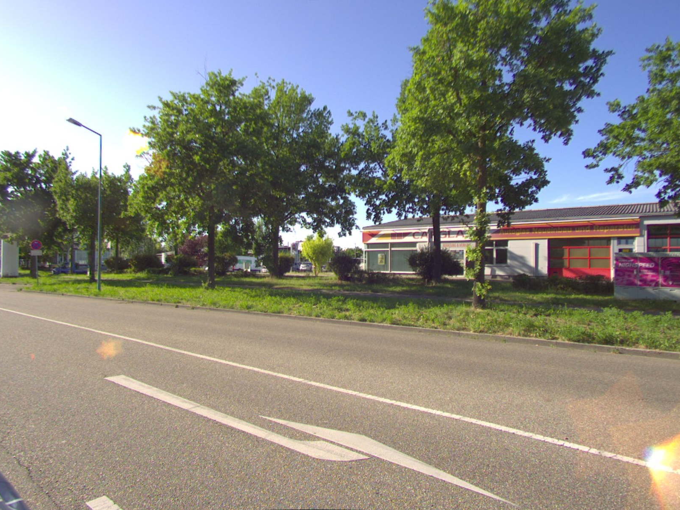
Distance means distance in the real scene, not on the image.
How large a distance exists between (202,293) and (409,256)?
11.0m

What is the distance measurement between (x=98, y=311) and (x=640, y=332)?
1553cm

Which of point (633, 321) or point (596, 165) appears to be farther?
point (596, 165)

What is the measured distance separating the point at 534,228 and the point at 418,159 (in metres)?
20.0

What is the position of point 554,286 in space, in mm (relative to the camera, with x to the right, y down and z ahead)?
(9254, 1340, 18944)

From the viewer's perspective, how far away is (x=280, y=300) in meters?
15.8

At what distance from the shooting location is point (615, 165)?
17080 mm

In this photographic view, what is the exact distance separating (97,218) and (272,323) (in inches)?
779

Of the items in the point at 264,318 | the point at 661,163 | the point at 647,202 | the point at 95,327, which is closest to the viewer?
the point at 95,327

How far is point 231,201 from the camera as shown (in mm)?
16301

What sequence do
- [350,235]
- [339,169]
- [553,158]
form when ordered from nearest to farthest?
[553,158], [339,169], [350,235]

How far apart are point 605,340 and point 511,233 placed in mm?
22862

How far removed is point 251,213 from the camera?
17.3m

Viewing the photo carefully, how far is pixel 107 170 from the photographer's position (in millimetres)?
26200

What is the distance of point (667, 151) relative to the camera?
50.0 ft

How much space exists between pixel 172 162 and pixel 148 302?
19.0 ft

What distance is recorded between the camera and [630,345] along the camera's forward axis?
8.53m

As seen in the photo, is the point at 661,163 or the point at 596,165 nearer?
the point at 661,163

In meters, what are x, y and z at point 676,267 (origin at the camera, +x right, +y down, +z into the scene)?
(11.38, 0.42, 15.05)

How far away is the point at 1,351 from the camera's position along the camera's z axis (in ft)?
22.8

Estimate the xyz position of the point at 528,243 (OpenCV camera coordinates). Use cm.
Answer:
(1282, -75, 2983)

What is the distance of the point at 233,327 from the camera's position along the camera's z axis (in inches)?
432

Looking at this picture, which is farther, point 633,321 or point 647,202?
point 647,202
